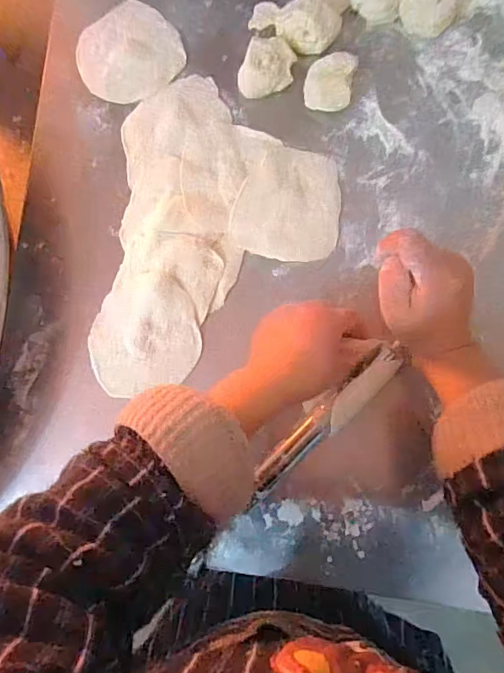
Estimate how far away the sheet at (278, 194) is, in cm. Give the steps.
Edge pixels: (279, 140), (279, 261)
Physical span ≈ 11.9 cm
Span in the image = 261 - 140 = 121 px
Focal length ≈ 470 px
Depth = focal length · physical span / span in the image = 470 · 11.9 / 121 = 46.2 cm
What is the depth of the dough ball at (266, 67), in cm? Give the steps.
Edge pixels: (259, 36), (259, 99)
Physical span ≈ 6.2 cm
Span in the image = 99 - 36 = 63 px
Depth = focal length · physical span / span in the image = 470 · 6.2 / 63 = 46.3 cm
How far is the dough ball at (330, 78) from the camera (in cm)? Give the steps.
Edge pixels: (333, 52), (333, 112)
Physical span ≈ 5.9 cm
Span in the image = 112 - 52 = 60 px
Depth = focal length · physical span / span in the image = 470 · 5.9 / 60 = 46.2 cm
